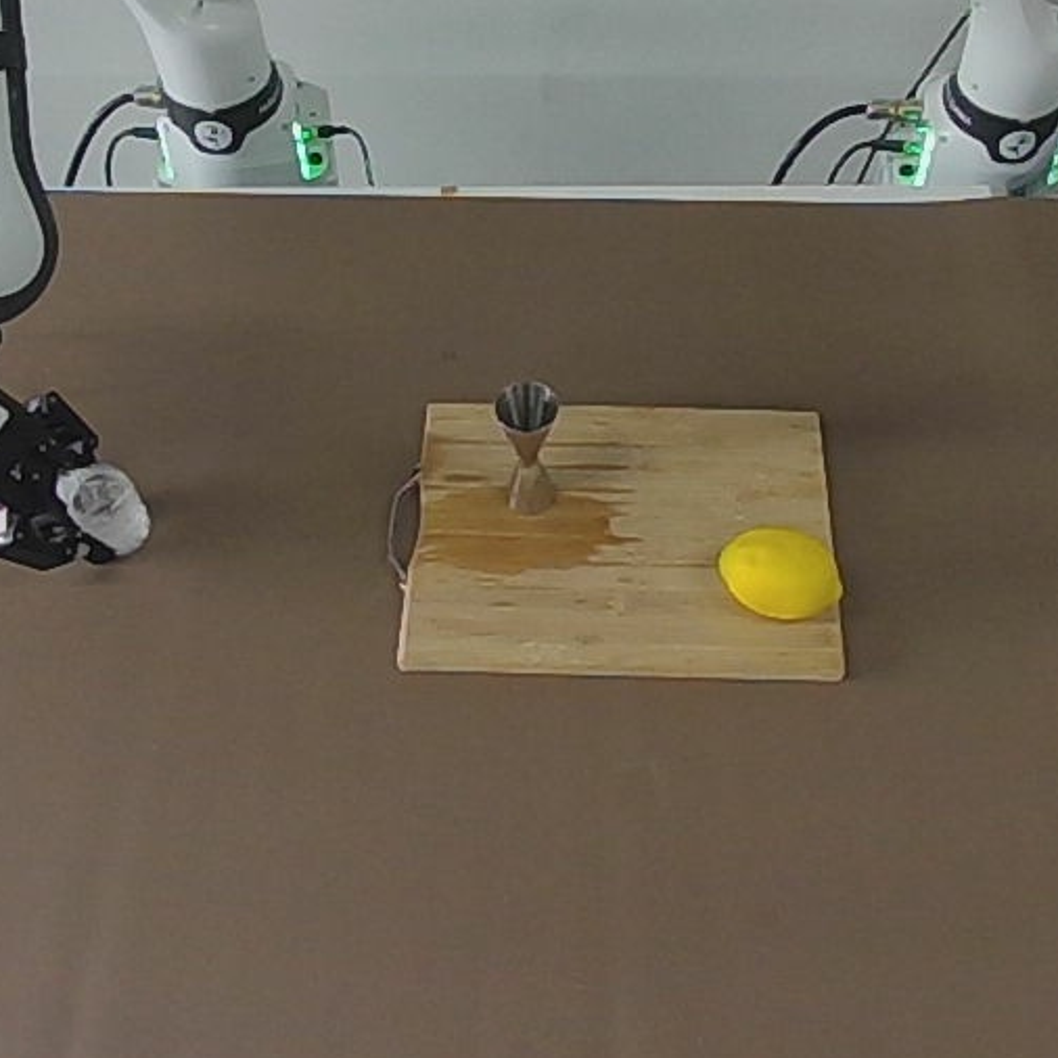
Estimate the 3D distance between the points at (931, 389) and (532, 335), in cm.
35.3
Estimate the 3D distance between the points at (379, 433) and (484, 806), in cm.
33.6
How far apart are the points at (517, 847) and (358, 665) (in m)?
0.183
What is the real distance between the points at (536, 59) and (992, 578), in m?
1.164
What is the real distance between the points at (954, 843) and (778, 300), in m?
0.507
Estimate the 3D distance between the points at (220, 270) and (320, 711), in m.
0.460
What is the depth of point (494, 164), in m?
2.042
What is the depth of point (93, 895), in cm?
85.4
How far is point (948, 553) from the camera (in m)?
1.019
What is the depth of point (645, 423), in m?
1.070
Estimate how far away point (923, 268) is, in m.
1.204
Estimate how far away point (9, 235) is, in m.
0.766
